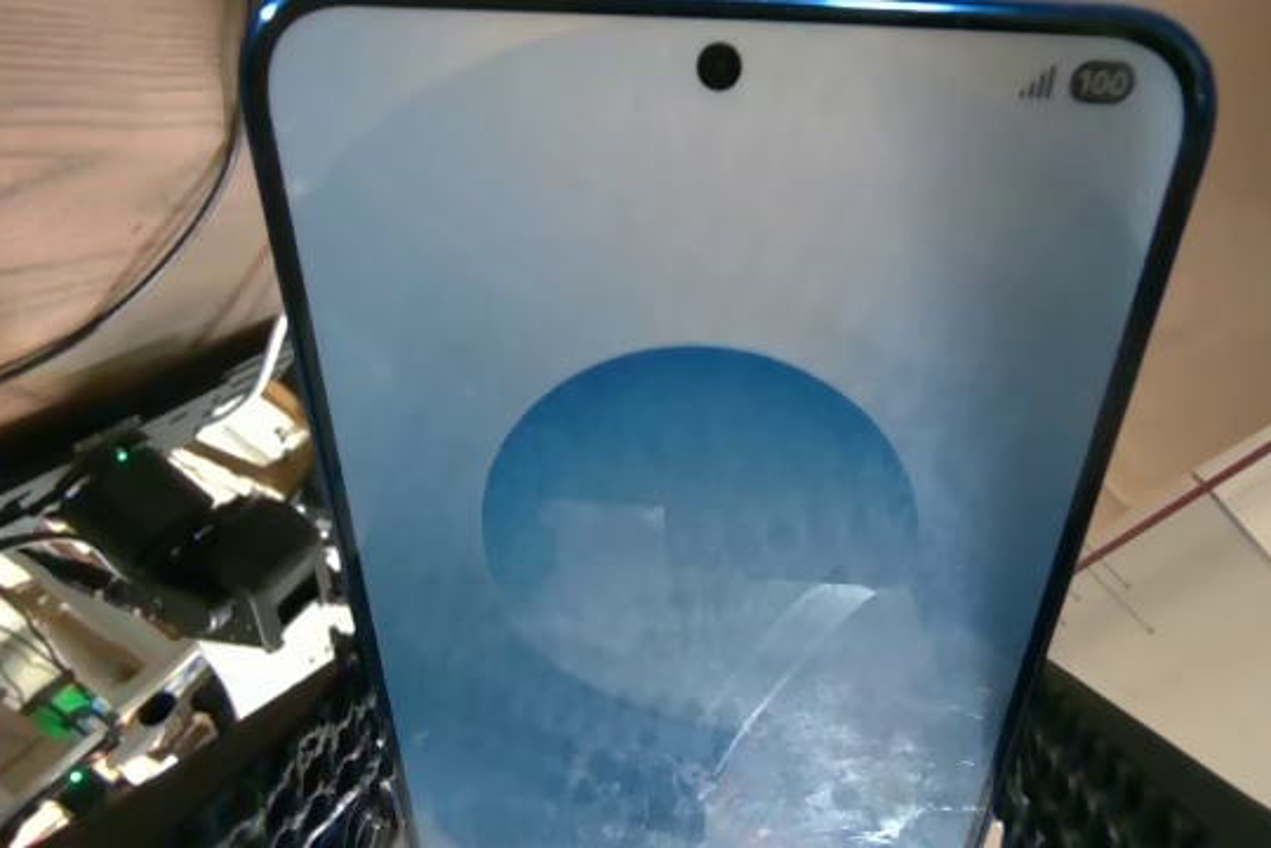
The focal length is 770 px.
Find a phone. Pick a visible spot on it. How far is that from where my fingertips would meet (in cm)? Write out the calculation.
Where the fingertips would meet: at (689, 696), depth: about 9.5 cm
Phone: at (726, 255), depth: about 6.8 cm
Ahead = object depth - fingertip depth = 6.8 - 9.5 = -2.7 cm
Right of the fingertips: about 0.4 cm
Down from the fingertips: about -4.9 cm
Total distance = sqrt(ahead^2 + right^2 + down^2) = sqrt((-2.7)^2 + 0.4^2 + (-4.9)^2) = 5.6 cm
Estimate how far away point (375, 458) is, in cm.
7.8
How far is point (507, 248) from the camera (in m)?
0.07
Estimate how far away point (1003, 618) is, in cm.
8.2
